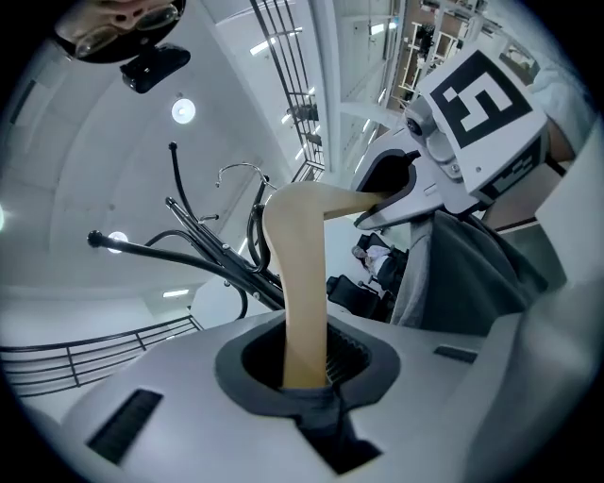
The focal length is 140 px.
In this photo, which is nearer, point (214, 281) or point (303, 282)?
point (303, 282)

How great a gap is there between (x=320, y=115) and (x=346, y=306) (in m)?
3.637

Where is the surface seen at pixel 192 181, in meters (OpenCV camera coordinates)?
(-3.275, -1.804, 3.461)

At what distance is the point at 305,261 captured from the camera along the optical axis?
9.9 centimetres

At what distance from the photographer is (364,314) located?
189.4 cm

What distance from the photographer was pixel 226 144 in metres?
3.714

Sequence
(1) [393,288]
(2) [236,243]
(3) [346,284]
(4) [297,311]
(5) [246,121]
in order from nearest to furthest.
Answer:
(4) [297,311] < (1) [393,288] < (3) [346,284] < (5) [246,121] < (2) [236,243]

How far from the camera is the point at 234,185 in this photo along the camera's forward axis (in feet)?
16.209

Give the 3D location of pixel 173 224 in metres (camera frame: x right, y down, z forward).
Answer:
(-3.920, -0.509, 3.434)

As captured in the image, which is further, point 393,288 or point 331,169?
point 331,169

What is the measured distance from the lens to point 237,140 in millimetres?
3943

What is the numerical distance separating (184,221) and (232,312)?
9.681 feet

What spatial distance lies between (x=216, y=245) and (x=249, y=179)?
6113mm

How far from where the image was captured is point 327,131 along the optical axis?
2.690 meters

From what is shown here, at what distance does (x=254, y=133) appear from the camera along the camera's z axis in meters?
4.051

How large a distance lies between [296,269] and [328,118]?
3483mm

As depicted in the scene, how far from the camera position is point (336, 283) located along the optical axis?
2363mm

